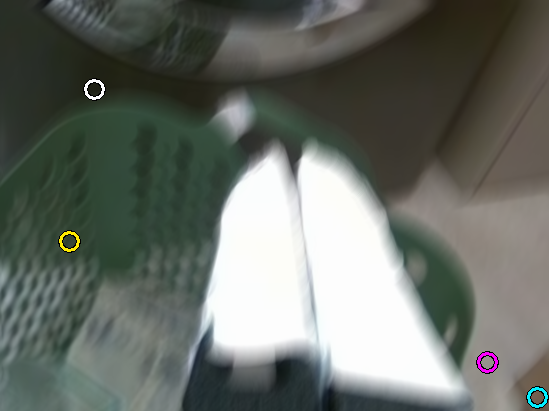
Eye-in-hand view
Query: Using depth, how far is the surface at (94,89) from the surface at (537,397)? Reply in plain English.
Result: About 638 mm, straight-line.
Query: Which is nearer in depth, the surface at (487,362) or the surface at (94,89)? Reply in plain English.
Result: The surface at (94,89) is closest.
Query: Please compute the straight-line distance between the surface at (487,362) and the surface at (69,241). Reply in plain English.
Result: Close to 564 mm.
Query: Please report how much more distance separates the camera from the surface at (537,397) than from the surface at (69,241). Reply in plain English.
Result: Around 165 mm, I think.
